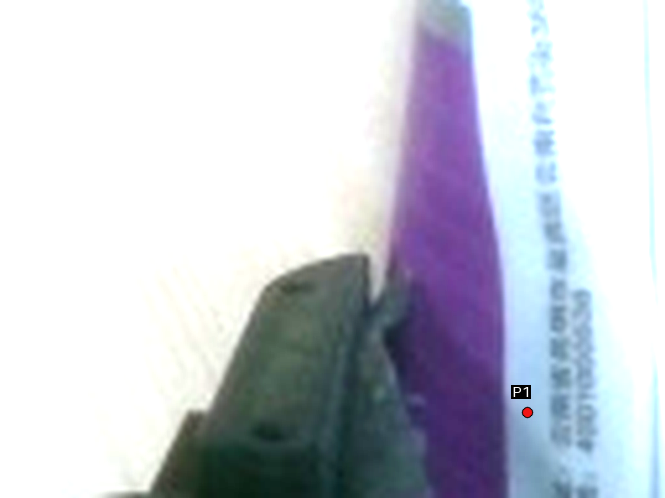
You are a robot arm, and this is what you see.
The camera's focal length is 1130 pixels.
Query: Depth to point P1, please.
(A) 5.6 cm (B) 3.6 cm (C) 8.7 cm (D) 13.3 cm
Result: (C)
